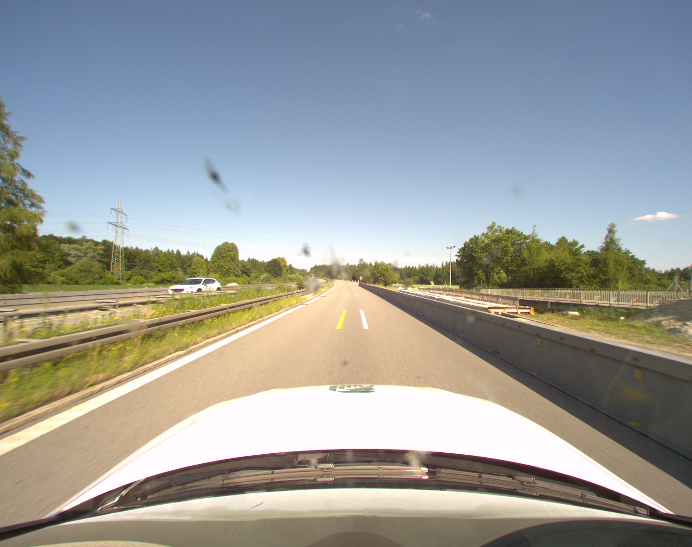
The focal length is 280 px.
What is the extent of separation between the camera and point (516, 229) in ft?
167

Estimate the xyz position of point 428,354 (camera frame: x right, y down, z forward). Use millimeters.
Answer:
(1682, 1639, 5664)

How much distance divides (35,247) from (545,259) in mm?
52782

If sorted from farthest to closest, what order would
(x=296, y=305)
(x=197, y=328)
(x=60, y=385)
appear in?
1. (x=296, y=305)
2. (x=197, y=328)
3. (x=60, y=385)

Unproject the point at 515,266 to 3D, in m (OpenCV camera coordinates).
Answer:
(30.47, -1.19, 50.07)

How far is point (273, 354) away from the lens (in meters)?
5.83

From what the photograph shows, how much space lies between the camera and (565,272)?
123 ft

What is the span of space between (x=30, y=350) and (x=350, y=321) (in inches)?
321

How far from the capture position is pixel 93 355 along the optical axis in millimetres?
4628

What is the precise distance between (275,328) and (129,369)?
15.1ft

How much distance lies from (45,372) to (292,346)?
13.0ft

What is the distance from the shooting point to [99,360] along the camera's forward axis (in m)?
4.45

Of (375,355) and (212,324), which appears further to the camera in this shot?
(212,324)

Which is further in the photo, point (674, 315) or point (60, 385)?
point (674, 315)

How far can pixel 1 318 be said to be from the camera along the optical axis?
483 cm

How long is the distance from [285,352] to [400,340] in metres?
2.81

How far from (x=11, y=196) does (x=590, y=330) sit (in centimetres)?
3012

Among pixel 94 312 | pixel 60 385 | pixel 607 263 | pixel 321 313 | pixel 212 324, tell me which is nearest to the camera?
pixel 60 385

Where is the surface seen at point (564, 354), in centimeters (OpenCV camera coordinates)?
(298, 110, 379)

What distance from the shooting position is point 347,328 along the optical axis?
29.3 feet

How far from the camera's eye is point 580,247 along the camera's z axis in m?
38.4

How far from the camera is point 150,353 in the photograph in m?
5.32

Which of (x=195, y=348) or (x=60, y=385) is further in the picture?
(x=195, y=348)
